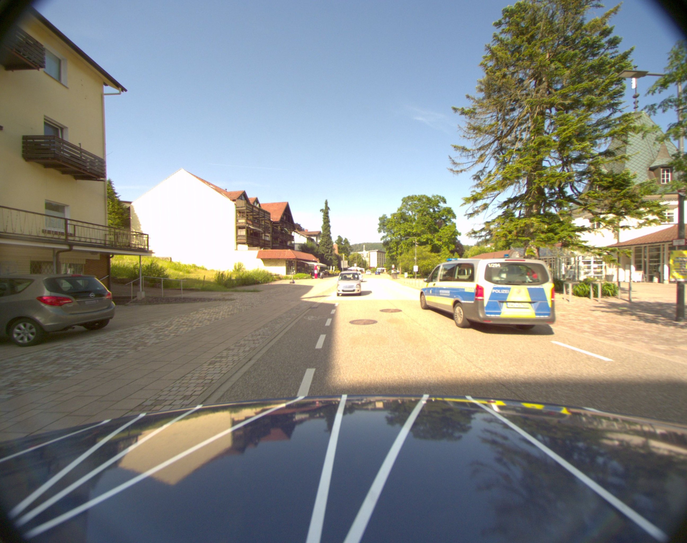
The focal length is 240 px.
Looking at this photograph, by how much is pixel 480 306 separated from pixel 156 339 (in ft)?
26.1

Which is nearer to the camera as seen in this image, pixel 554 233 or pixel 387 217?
pixel 554 233

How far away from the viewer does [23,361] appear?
476cm

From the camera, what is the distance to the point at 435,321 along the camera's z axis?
7.89 metres

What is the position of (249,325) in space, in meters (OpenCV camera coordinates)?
(-3.12, 1.66, 7.87)

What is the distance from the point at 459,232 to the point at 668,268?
2021 inches

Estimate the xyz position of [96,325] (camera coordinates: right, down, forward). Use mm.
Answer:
(-6309, 1314, 6135)

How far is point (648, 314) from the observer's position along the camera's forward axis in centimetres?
847

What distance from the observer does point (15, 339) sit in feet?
16.8

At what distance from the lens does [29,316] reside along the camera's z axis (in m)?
5.13

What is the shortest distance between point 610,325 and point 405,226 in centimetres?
4721

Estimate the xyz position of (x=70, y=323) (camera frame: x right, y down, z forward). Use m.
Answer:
(-6.29, 1.13, 5.54)

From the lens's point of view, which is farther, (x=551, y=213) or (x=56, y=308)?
(x=551, y=213)

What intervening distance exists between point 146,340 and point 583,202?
19.5 meters

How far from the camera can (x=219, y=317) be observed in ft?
30.5

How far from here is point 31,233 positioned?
10123 millimetres

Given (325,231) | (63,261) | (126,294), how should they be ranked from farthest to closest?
1. (325,231)
2. (126,294)
3. (63,261)

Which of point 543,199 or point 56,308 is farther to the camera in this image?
point 543,199

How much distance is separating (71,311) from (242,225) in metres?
37.0

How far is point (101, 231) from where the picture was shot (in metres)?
10.7

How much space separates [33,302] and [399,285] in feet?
86.7

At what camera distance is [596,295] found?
1226 cm

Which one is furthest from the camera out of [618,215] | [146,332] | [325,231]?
[325,231]
